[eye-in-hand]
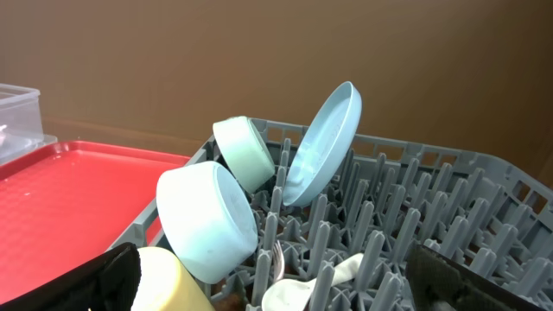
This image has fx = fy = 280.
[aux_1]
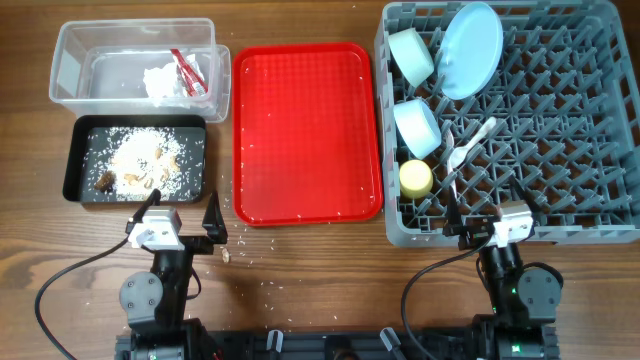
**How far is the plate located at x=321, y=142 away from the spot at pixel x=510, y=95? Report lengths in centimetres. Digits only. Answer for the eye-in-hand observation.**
42.1

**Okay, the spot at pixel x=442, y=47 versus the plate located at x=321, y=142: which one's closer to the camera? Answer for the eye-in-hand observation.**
plate located at x=321, y=142

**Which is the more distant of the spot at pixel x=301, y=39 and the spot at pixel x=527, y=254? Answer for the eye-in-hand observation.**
spot at pixel x=301, y=39

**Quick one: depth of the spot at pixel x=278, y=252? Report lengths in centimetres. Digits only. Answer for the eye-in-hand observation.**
31.7

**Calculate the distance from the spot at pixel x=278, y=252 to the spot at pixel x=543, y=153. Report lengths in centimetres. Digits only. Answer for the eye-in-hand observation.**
62.3

